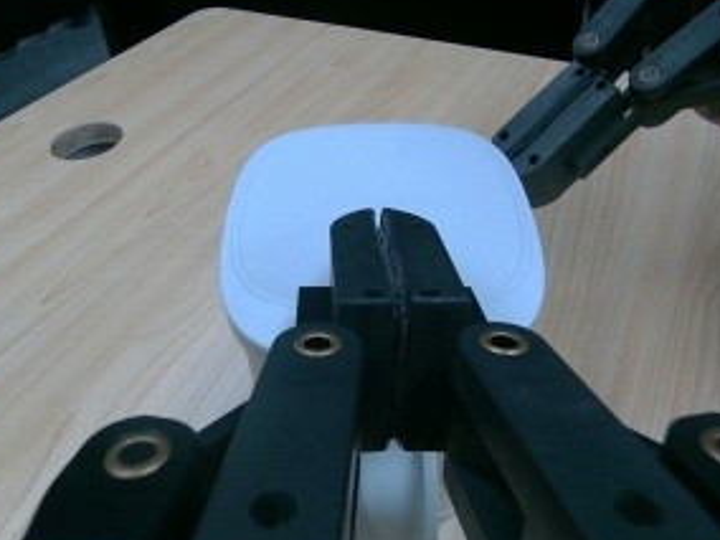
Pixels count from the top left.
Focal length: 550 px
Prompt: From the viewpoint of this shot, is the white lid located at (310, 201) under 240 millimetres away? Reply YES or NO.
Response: YES

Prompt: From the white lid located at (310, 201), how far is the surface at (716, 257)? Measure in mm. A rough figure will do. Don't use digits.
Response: Two hundred forty-nine millimetres

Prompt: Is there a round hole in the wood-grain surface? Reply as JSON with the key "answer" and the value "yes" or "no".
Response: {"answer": "yes"}

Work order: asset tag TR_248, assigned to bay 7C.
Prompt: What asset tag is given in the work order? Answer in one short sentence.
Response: The asset tag is TR_248.

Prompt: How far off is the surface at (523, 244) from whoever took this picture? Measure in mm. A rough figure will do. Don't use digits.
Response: One hundred twelve millimetres

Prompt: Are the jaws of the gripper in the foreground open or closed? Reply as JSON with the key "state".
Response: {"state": "closed"}

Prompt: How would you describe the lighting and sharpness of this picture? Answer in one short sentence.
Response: The picture is a little dim and slightly soft, but the main things in it are easy to make out.

